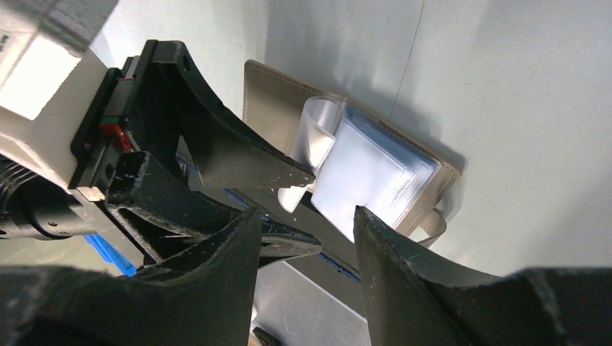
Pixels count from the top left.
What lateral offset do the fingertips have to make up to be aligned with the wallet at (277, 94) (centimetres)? left 2.3 centimetres
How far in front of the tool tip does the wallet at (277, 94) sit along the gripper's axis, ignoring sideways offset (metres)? 0.117 metres
